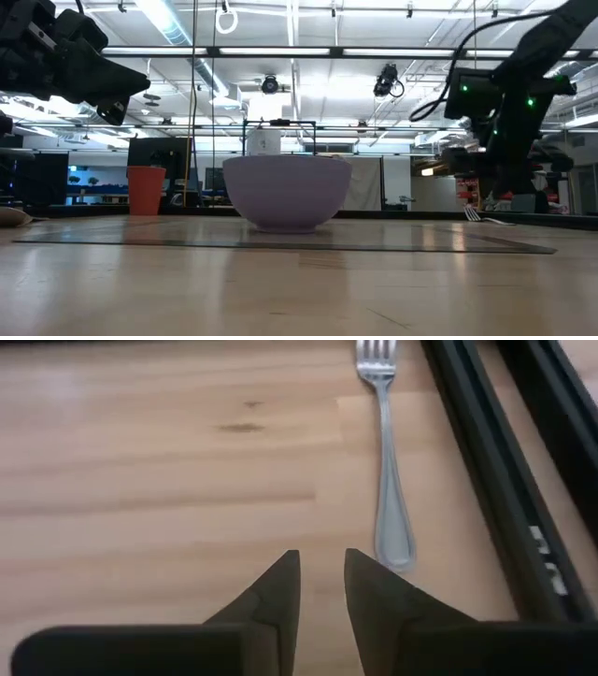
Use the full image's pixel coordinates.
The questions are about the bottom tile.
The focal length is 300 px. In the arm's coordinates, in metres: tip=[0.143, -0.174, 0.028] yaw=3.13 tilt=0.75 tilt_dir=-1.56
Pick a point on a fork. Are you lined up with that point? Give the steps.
Fork: at (388, 480)
Where the gripper would land if lowered vertically: (319, 584)
Error right in the picture ≈ 0.041 m
Error up in the picture ≈ 0.059 m
Picture right, in the arm's axes = (cos(yaw), sin(yaw)) = (cos(3.13), sin(3.13)) = (-1.000, 0.012)
Picture up, in the arm's axes = (-sin(yaw), cos(yaw)) = (-0.012, -1.000)
Move = error right × picture right + error up × picture up = 0.041 × (-1.000, 0.012) + 0.059 × (-0.012, -1.000) = (-0.042, -0.059) m
Goal = tip + move = (0.143, -0.174) + (-0.042, -0.059) = (0.101, -0.233) m
Distance to move = √((-0.042)² + (-0.059)²) = 0.072 m
Lined up (within 0.02 m)? 0.072 ≥ 0.02, so no
